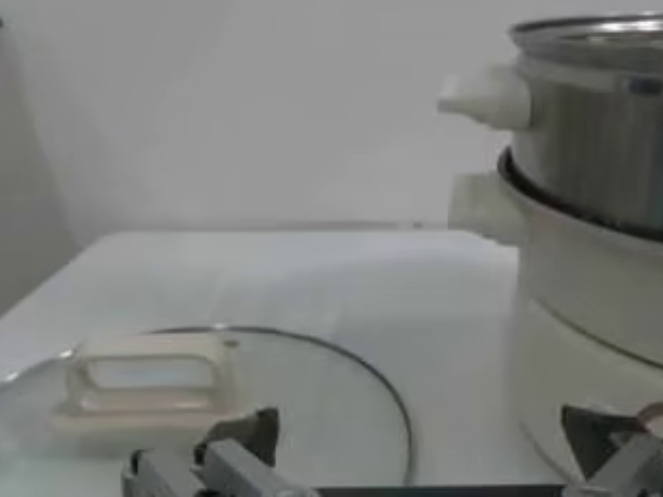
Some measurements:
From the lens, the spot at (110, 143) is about 0.750 m away.
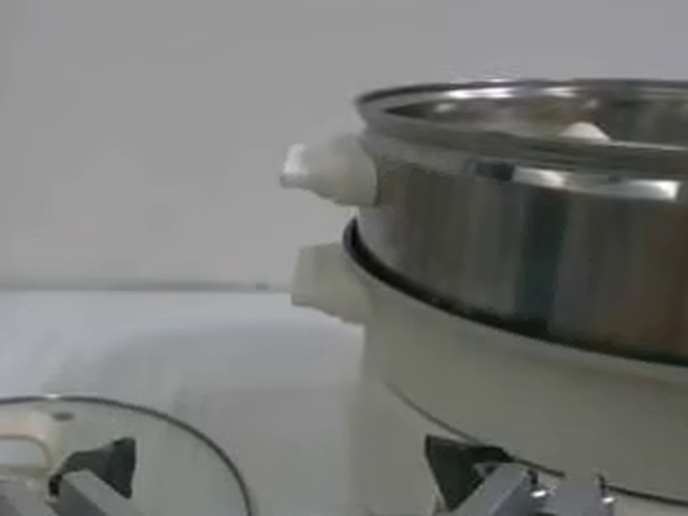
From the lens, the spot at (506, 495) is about 0.179 m away.
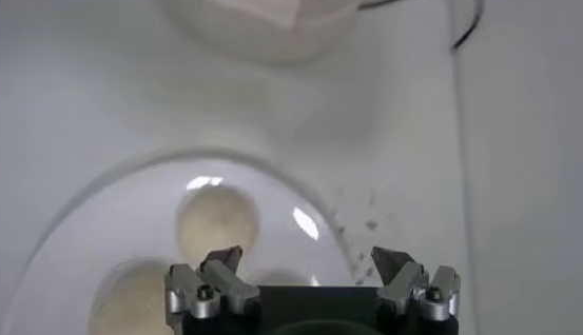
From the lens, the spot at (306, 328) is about 0.133 m away.
